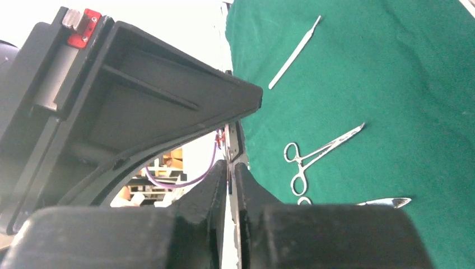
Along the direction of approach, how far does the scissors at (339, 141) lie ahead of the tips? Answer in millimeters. Around 62 mm
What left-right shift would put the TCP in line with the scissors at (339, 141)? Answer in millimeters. Right by 102 mm
